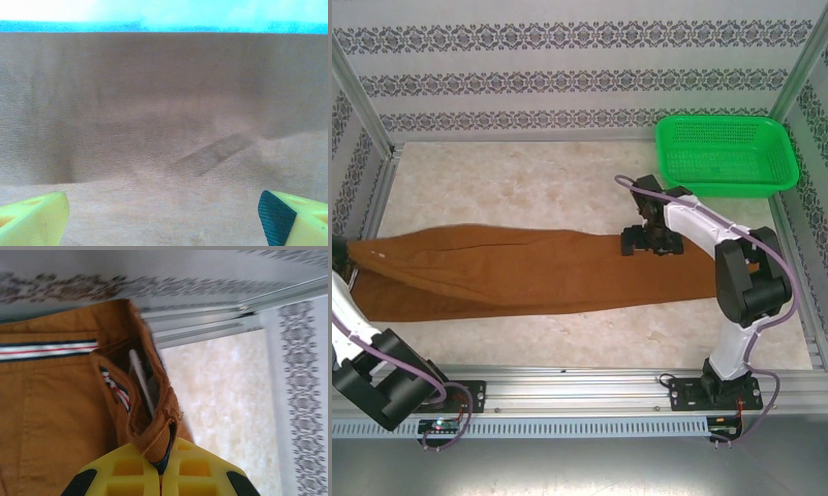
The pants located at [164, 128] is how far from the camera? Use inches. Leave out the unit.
5.0
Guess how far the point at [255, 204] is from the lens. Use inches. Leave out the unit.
5.8
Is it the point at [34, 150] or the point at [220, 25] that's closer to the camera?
point at [220, 25]
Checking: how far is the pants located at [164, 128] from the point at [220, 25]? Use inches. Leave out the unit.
2.6
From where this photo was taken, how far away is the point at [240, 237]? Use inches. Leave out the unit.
6.2
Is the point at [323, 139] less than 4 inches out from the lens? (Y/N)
N
